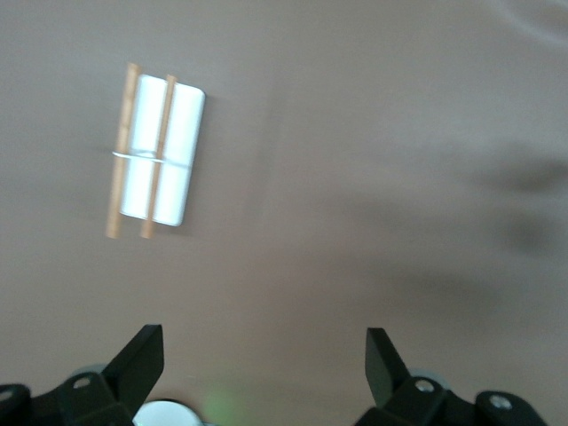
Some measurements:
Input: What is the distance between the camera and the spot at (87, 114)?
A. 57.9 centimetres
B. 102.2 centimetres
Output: A
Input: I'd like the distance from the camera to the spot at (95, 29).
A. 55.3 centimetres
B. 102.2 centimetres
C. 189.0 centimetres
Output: A
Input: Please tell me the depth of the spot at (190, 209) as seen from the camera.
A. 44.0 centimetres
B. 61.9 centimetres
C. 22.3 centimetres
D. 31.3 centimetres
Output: B
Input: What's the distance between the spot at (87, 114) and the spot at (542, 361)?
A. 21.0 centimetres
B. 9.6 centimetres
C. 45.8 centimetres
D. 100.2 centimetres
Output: D
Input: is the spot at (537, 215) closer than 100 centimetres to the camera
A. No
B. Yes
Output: B
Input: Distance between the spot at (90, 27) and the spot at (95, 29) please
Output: 0.9 centimetres
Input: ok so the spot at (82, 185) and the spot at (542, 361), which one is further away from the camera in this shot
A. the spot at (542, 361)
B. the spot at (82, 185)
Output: A
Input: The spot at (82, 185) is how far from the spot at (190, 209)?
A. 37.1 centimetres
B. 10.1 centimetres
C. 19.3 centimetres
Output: C
